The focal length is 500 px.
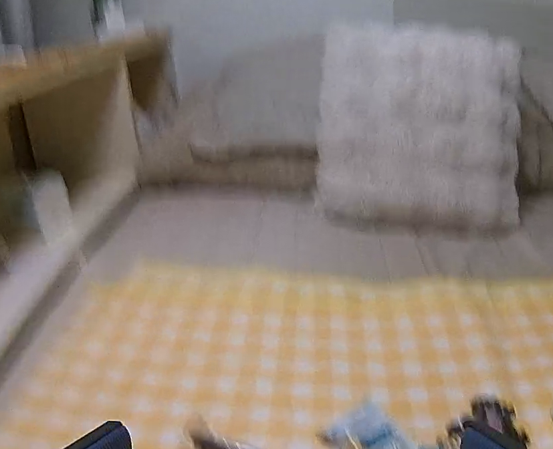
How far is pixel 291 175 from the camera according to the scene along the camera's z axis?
0.947 metres

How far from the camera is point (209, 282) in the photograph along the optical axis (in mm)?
661

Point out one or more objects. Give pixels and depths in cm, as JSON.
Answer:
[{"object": "yellow checked cloth", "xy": [297, 331], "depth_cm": 57.1}, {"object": "fluffy white cushion", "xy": [421, 123], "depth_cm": 78.8}]

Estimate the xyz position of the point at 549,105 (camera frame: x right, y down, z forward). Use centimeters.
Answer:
(59.5, -28.6, 97.1)

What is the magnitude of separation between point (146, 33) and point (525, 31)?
949 mm

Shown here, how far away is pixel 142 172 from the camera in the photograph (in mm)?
970

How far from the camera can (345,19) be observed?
1.188 m

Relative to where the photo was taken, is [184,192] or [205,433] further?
[184,192]

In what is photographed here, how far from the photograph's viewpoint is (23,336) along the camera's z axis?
0.544 m

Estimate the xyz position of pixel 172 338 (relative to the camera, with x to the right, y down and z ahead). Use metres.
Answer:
(-0.119, 0.128, 0.551)

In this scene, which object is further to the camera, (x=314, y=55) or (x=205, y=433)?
(x=314, y=55)

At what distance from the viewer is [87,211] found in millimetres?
848

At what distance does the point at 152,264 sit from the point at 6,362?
263 millimetres

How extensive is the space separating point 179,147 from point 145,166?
82mm

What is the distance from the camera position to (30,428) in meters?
0.402

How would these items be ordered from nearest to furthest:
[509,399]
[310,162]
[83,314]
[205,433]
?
[205,433], [509,399], [83,314], [310,162]

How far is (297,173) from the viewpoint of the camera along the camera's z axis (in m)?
0.945

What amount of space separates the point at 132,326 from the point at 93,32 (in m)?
0.966
